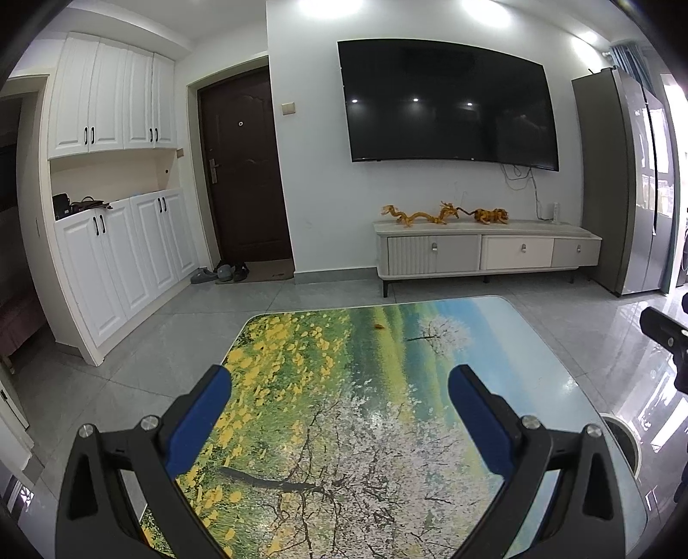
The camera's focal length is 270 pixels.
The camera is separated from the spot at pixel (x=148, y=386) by 1.00 m.
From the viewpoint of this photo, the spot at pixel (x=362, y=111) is 1.34 m away.
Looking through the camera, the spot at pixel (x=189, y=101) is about 1.74 m away.
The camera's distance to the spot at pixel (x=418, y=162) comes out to 1.50 m.
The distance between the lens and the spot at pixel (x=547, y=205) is 1.49 m.
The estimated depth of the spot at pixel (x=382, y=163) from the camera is 1.53 m.
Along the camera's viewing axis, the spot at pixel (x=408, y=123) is 1.35 m out.
